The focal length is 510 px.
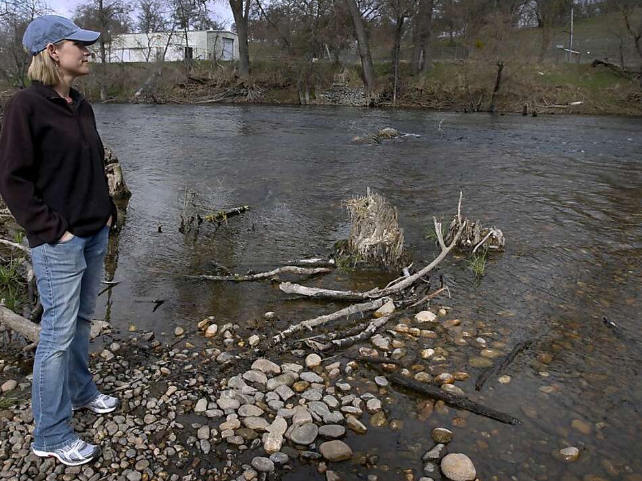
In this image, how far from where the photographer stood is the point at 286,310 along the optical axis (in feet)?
18.9

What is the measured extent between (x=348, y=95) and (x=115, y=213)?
124 feet

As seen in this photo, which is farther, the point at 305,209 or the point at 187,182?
the point at 187,182

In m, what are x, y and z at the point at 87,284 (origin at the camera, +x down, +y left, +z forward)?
(0.29, 1.54, 3.39)

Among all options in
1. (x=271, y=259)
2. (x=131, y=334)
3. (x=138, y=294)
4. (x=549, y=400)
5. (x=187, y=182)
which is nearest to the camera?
(x=549, y=400)

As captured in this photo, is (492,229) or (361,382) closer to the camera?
(361,382)

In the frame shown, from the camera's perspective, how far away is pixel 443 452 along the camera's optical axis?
353cm

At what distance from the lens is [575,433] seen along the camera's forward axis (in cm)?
375

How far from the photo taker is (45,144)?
9.35 ft

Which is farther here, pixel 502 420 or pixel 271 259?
pixel 271 259

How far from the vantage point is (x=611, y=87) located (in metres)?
36.2

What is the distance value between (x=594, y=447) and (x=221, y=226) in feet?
21.7

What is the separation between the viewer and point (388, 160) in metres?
15.7

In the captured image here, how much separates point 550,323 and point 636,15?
4438 centimetres

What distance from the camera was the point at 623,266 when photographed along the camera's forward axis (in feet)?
23.6

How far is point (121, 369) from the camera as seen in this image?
4376mm

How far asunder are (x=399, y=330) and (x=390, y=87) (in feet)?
120

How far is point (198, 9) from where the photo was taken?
49.3 m

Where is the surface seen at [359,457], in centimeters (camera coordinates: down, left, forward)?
(148, -26, 348)

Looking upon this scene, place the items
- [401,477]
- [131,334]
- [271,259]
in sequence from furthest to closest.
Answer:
[271,259], [131,334], [401,477]

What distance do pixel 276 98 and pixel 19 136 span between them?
132ft

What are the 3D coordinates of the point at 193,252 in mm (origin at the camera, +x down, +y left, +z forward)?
(176, 1916, 7702)

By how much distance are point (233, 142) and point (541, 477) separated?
1723 centimetres
